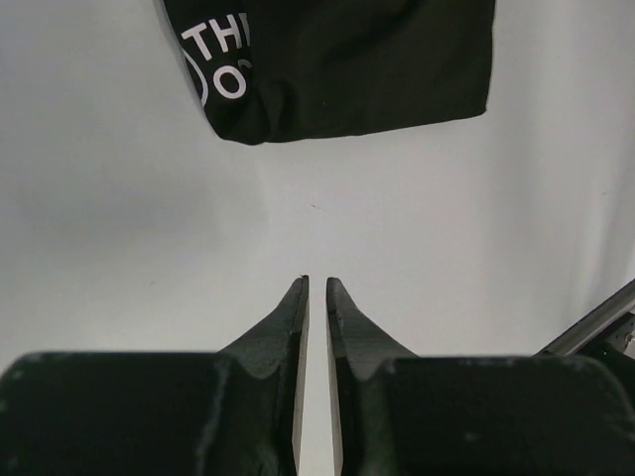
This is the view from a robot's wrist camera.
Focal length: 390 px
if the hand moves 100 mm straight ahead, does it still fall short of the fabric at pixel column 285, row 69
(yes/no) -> No
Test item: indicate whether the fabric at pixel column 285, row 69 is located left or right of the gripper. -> Left
